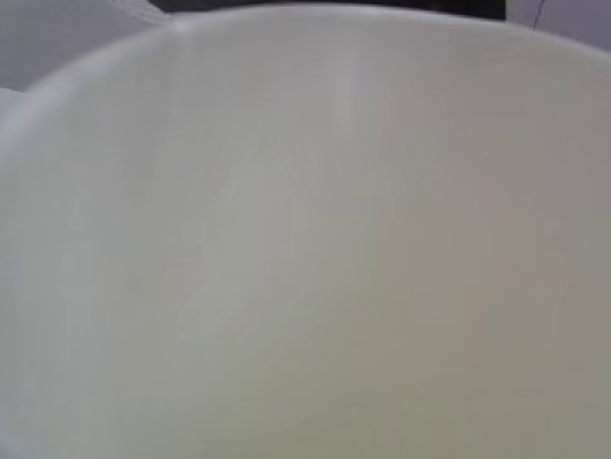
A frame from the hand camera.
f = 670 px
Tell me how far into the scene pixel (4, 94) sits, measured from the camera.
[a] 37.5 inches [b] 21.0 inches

b

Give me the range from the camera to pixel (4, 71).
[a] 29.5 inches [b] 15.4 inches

a

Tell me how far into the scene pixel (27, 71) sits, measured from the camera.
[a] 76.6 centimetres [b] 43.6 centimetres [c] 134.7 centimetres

a

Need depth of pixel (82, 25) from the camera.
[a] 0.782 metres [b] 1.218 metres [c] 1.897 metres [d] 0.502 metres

a

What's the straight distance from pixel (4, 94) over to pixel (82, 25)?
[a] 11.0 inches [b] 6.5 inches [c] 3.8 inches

a

